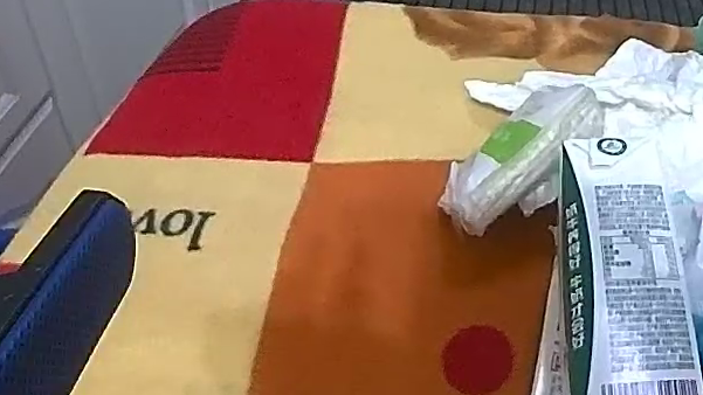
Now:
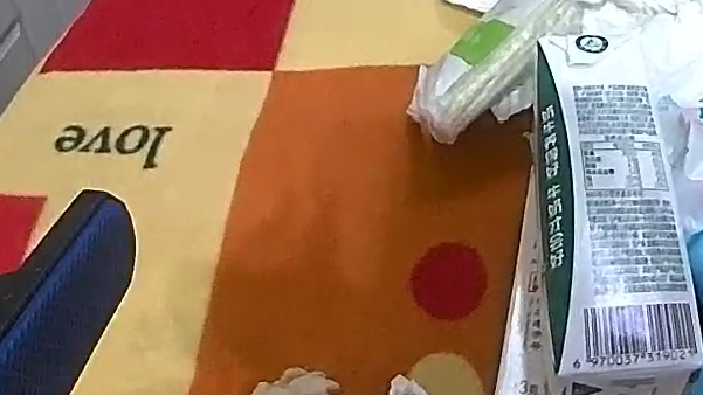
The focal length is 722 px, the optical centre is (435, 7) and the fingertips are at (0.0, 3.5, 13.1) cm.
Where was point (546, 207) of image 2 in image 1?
[568, 294]
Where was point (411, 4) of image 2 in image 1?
[442, 101]
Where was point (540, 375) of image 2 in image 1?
out of view
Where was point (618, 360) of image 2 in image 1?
out of view
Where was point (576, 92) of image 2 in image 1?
[597, 191]
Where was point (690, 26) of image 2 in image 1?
out of view
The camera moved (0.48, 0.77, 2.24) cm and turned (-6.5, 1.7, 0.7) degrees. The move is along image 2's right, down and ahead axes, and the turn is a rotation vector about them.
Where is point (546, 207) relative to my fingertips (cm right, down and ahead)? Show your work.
In image 1: (568, 294)
Lens distortion: too large to triangulate
Depth: about 18.6 cm
Right of the camera: about 3.0 cm
Down from the camera: about 5.3 cm
From the fingertips = (right, down, depth) - fingertips = (3.0, 5.3, 18.6) - (0.0, 3.5, 13.1) = (3.0, 1.8, 5.5) cm
Is that point where the fingertips would close? no
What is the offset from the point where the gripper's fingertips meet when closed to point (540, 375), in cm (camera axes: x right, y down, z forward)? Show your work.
In image 1: out of view, so can't triangulate
Depth: about 18.7 cm
Right of the camera: about 3.0 cm
Down from the camera: about 10.6 cm
From the fingertips = (right, down, depth) - fingertips = (3.0, 10.6, 18.7) - (0.0, 3.5, 13.1) = (3.0, 7.1, 5.6) cm
Is that point where the fingertips would close? no
